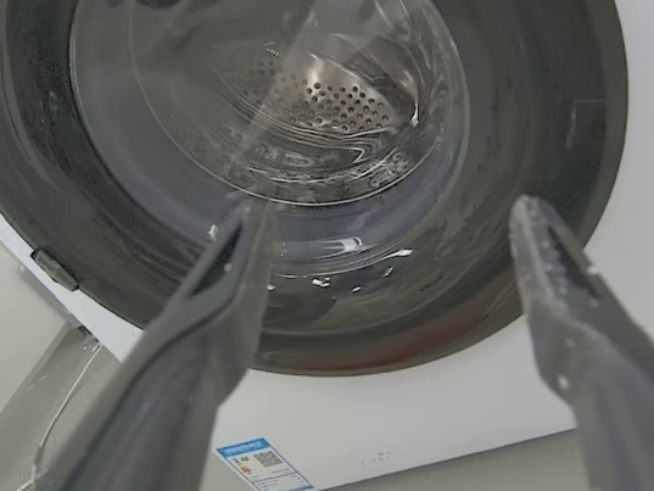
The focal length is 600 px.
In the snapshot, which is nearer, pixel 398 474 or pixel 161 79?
pixel 161 79

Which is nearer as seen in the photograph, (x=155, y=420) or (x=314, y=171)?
(x=155, y=420)

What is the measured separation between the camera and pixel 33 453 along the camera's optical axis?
1.298m

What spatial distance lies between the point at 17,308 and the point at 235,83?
3.835ft

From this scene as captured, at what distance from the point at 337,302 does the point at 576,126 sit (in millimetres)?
259

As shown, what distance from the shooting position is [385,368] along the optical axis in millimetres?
550

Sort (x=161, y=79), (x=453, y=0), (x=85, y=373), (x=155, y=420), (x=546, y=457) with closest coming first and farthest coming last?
(x=155, y=420) → (x=453, y=0) → (x=161, y=79) → (x=546, y=457) → (x=85, y=373)

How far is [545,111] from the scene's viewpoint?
38.0 centimetres

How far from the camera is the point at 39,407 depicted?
55.90 inches

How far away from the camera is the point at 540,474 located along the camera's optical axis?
2.185 ft

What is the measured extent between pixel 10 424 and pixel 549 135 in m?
1.337

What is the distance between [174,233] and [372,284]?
17.8cm

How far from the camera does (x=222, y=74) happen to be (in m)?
0.473

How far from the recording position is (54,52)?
1.454 ft

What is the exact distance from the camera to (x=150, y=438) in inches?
3.00

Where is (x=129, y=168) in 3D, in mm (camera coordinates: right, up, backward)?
(-165, 65, -514)

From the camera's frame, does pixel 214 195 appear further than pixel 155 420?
Yes

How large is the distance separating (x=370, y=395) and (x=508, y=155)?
1.089 ft

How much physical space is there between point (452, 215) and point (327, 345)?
0.572ft

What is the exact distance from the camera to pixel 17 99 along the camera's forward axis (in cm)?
46.2

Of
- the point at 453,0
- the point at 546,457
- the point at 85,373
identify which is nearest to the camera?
the point at 453,0

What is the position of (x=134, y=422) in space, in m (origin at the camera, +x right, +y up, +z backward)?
(-0.023, -0.021, -0.076)

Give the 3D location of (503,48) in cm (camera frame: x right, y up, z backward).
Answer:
(11.2, 12.6, -36.5)
